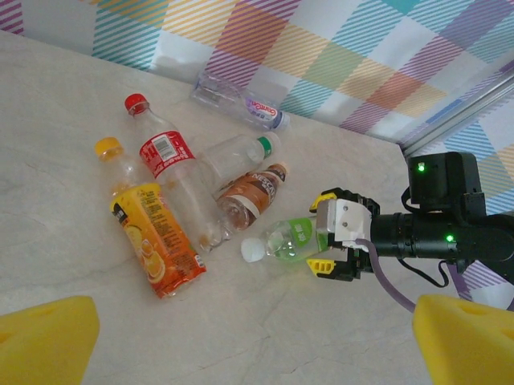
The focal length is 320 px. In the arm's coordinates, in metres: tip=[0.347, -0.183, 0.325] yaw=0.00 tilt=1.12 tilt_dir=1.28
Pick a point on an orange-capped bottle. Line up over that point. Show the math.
Orange-capped bottle: pixel (169, 258)
Where the gripper would land: (104, 376)
Error right in the image ~ 0.032 m
Error up in the image ~ 0.108 m
Image right, in the arm's axes = (cos(yaw), sin(yaw)) = (cos(0.00), sin(0.00)) = (1.000, 0.000)
Image up, in the arm's axes = (-sin(yaw), cos(yaw)) = (0.000, 1.000)
Move = error right * image right + error up * image up = 0.032 * (1.000, 0.000) + 0.108 * (0.000, 1.000) = (0.032, 0.108) m
Goal = tip + move = (0.347, -0.183) + (0.032, 0.108) = (0.379, -0.075) m
Distance to move = sqrt(0.032**2 + 0.108**2) = 0.113 m
Lined up before moving (within 0.02 m)? 0.113 >= 0.02, so no
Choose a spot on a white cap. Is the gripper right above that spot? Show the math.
White cap: pixel (252, 246)
Where the gripper would land: (104, 376)
Error right in the image ~ 0.165 m
Error up in the image ~ 0.171 m
Image right, in the arm's axes = (cos(yaw), sin(yaw)) = (cos(0.00), sin(0.00)) = (1.000, 0.000)
Image up, in the arm's axes = (-sin(yaw), cos(yaw)) = (0.000, 1.000)
Move = error right * image right + error up * image up = 0.165 * (1.000, 0.000) + 0.171 * (0.000, 1.000) = (0.165, 0.171) m
Goal = tip + move = (0.347, -0.183) + (0.165, 0.171) = (0.512, -0.012) m
Distance to move = sqrt(0.165**2 + 0.171**2) = 0.238 m
Lined up (within 0.02 m)? 0.238 >= 0.02, so no
